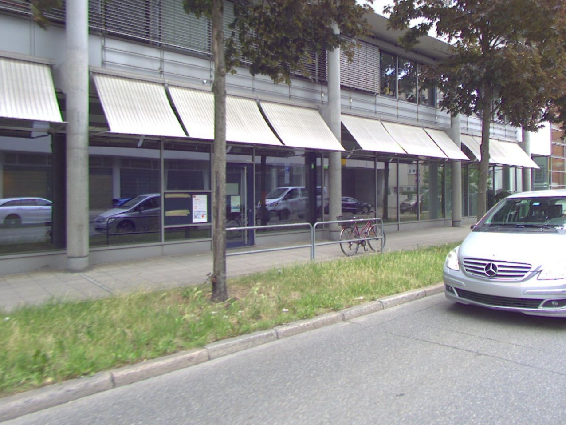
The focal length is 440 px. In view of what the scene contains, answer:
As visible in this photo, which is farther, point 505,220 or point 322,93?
point 322,93

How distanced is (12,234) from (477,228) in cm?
1231

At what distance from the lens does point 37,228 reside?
13192 mm

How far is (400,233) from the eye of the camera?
15.4 meters

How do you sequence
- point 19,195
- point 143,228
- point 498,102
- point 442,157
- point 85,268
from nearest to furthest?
point 85,268, point 498,102, point 19,195, point 143,228, point 442,157

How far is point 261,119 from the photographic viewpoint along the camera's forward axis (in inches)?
457

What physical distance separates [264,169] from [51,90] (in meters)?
7.34

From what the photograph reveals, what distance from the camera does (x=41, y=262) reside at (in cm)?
909

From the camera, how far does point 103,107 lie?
8.83 metres

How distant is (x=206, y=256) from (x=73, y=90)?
4.43m

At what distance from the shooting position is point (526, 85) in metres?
10.7

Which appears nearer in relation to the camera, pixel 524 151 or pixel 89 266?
pixel 89 266

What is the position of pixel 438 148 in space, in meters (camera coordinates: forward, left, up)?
(16.44, -5.92, 2.35)

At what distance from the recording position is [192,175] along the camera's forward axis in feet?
51.8

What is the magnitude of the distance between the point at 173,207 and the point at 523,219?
7.59m

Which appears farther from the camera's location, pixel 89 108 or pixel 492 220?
pixel 89 108

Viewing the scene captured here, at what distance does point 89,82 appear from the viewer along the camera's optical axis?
31.2 ft

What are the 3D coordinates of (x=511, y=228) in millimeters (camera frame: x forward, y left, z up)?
(5925, -3107, -215)

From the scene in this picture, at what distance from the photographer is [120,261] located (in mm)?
9858

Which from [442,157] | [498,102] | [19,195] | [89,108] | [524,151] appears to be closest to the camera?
[89,108]

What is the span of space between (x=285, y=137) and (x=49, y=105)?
5.51 metres

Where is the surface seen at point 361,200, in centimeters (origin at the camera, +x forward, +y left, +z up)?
(2254, -406, 59)

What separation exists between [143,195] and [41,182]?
10.4 ft
